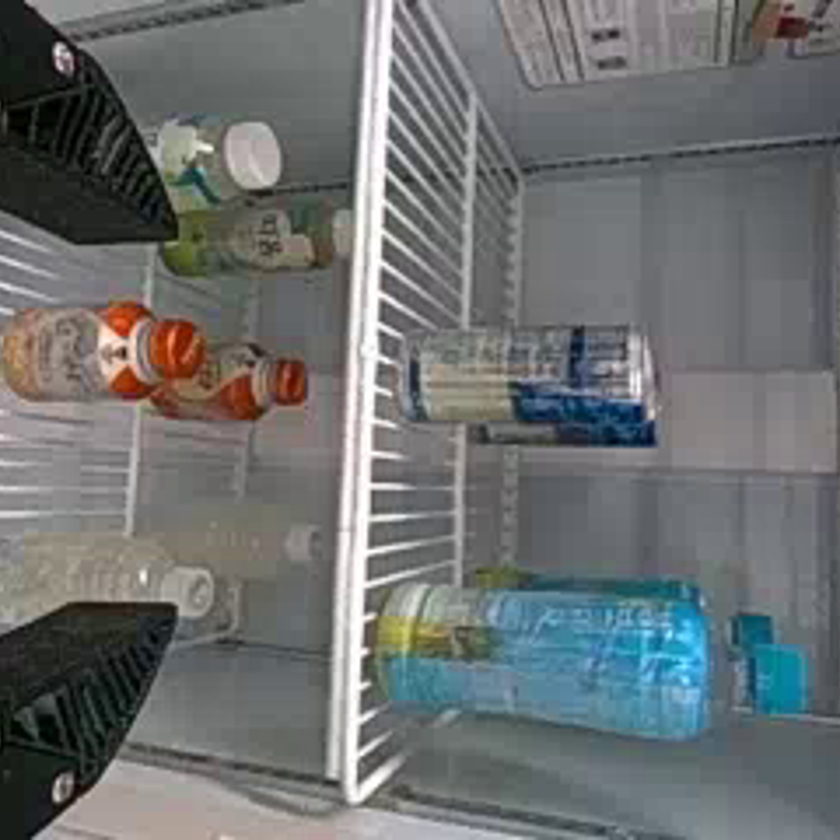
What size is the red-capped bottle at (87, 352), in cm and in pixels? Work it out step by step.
True size ≈ 12.9 cm
Edges: (0, 359), (199, 344)
Apparent size = √((199 - 0)² + (359 - 344)²) = 200 px
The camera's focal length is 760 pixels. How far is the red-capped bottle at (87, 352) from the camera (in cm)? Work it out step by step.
Depth = focal length × true size / apparent size = 760 × 12.9 / 200 = 49.0 cm
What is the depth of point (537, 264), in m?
0.718
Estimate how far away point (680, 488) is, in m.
0.664
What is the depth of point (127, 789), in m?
0.399
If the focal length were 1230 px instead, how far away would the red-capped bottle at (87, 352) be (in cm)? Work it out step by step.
Depth = focal length × true size / apparent size = 1230 × 12.9 / 200 = 79.3 cm
